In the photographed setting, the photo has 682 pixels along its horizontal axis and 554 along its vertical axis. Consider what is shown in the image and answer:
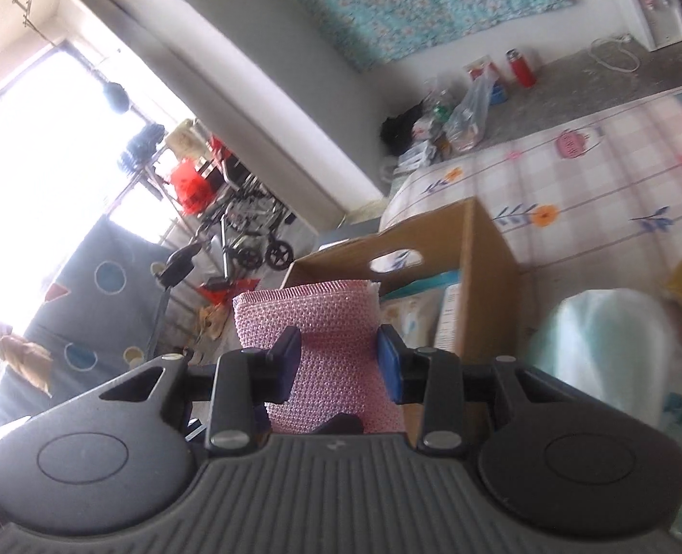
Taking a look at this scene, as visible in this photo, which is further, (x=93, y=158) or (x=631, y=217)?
(x=93, y=158)

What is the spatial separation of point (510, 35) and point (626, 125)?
4.488 feet

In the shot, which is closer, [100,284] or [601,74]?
[601,74]

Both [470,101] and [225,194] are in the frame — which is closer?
[470,101]

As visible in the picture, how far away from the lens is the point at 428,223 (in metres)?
0.424

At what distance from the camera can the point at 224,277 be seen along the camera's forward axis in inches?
92.09

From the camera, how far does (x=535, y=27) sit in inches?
47.68

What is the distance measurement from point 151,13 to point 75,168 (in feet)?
5.538

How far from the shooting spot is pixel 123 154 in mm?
2335

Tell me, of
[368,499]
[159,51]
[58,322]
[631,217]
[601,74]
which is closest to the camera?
[368,499]

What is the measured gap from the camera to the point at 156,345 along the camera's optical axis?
92.39 inches

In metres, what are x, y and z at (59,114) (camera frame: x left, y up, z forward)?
(2.429, 1.356, 2.146)

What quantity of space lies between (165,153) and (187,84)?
55.49 inches

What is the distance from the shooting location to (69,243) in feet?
7.407

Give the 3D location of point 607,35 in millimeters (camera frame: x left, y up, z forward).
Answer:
(-1269, 1107, 1044)

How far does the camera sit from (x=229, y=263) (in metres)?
2.298

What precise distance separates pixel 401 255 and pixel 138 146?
104.90 inches

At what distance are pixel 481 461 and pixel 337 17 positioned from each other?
79.52 inches

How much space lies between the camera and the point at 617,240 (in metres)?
0.321

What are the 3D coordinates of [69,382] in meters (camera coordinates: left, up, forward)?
(1.758, -0.720, 1.787)

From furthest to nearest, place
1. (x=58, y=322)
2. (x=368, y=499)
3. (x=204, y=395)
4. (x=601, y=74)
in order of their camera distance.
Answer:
1. (x=58, y=322)
2. (x=601, y=74)
3. (x=204, y=395)
4. (x=368, y=499)

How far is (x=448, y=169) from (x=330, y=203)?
56.53 inches

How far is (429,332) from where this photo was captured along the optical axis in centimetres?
41.0
